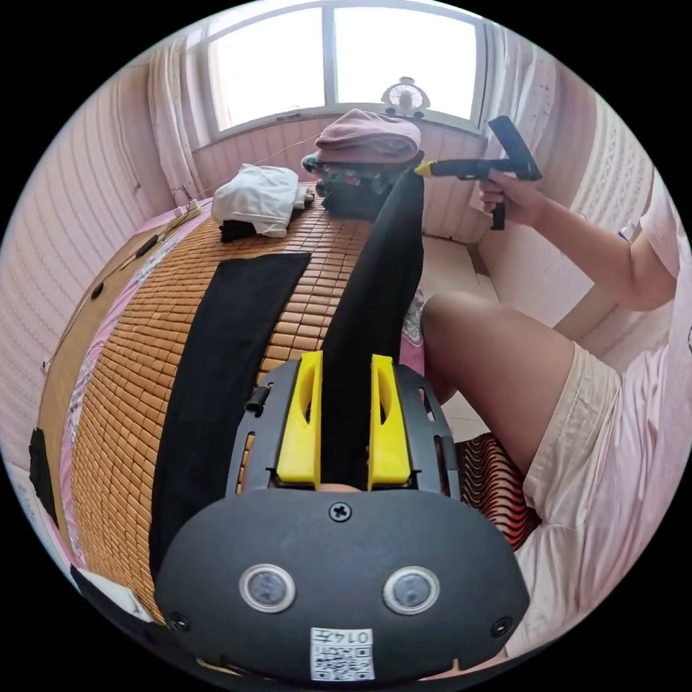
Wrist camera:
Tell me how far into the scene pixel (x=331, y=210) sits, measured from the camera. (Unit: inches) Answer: Roughly 23.4in from the viewpoint.
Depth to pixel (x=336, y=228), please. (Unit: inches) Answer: Somewhere near 21.9in.
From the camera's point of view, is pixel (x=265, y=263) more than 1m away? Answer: No.
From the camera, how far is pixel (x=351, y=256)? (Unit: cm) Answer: Roughly 48.1cm from the viewpoint.
